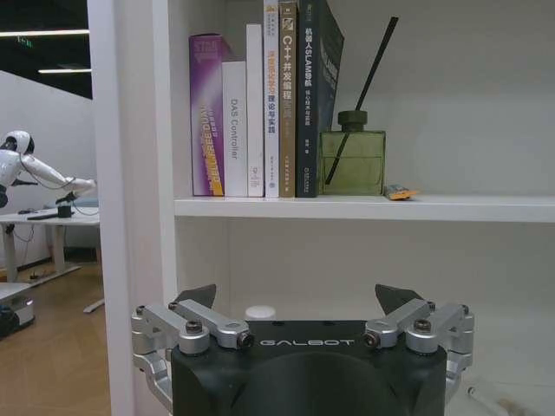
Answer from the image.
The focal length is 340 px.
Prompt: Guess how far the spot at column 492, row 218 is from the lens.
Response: around 35.2 cm

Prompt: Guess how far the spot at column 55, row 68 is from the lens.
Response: around 464.9 cm

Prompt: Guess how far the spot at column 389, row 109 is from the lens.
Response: around 57.6 cm

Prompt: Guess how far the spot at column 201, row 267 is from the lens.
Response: around 48.4 cm

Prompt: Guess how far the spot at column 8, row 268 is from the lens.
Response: around 278.0 cm

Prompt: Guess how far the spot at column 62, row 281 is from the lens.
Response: around 322.4 cm

